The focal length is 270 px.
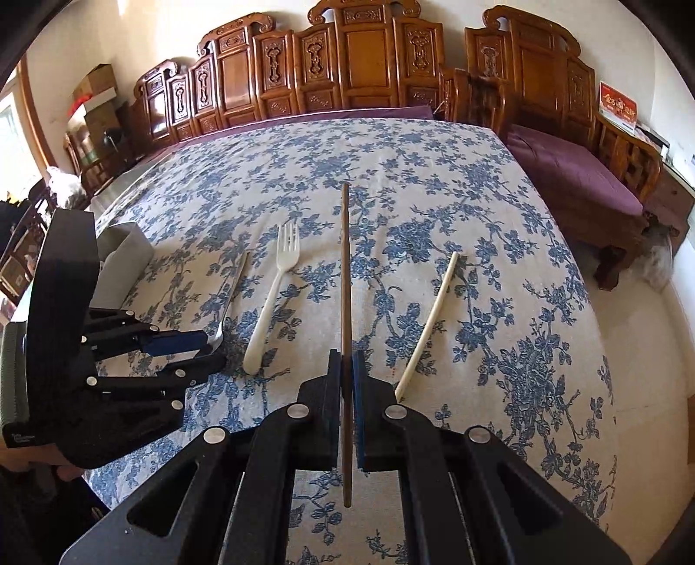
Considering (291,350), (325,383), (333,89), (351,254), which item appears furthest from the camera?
(333,89)

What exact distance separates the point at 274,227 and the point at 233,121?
1.36m

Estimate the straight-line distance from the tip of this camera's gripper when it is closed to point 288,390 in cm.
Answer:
7.1

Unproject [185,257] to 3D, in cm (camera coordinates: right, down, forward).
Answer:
(-20.0, -4.5, 28.9)

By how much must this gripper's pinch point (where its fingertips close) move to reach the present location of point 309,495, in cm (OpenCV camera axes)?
(-2.4, 8.9, 0.1)

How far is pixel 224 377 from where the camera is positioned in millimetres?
187

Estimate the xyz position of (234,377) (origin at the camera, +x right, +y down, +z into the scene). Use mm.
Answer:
(-86, 65, 187)

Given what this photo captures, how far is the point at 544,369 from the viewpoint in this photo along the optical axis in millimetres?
158

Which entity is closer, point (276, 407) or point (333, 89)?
point (276, 407)

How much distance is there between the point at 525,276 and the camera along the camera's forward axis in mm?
214

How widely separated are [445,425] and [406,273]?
132mm

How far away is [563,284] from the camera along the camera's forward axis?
7.94 inches

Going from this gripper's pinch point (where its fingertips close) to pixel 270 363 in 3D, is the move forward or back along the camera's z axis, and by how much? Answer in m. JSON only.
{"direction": "forward", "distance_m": 0.062}

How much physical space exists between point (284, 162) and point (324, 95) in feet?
3.04

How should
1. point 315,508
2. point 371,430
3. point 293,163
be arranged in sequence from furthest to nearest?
point 293,163 > point 315,508 > point 371,430

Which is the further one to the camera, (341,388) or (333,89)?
(333,89)

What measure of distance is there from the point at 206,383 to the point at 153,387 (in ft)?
0.23

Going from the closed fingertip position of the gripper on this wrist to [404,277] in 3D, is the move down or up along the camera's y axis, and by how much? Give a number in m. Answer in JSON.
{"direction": "up", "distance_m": 0.050}

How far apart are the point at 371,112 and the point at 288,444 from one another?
1.19 meters

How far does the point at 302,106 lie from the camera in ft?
3.51

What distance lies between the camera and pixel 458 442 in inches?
2.66

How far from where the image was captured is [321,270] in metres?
0.24

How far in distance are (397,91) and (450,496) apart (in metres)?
1.32

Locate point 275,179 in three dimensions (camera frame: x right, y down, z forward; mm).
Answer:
(-109, -176, 376)

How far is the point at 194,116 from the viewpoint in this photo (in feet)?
3.86

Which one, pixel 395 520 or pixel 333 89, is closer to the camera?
pixel 395 520

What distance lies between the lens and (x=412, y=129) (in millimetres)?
475
